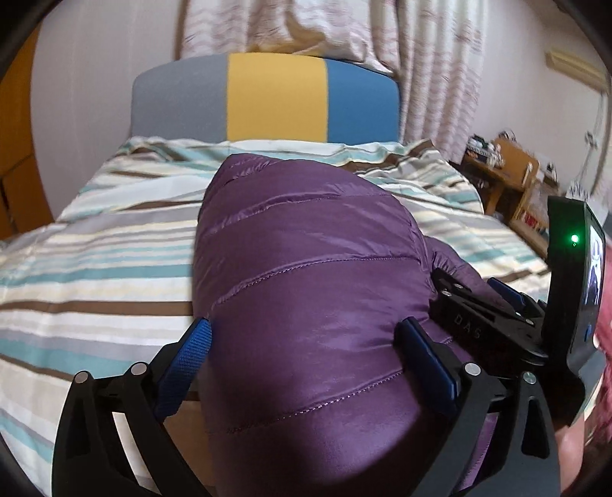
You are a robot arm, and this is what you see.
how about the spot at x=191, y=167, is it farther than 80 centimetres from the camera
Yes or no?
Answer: no
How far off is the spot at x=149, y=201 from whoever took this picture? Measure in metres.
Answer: About 0.352 metres.
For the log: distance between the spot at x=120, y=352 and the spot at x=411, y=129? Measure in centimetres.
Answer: I'd say 135.9 centimetres.
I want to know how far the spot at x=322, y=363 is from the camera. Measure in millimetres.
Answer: The spot at x=322, y=363 sits about 85 millimetres away.
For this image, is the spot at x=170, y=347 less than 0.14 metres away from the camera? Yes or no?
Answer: yes
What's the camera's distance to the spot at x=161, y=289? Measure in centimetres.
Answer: Close to 21.1 centimetres.
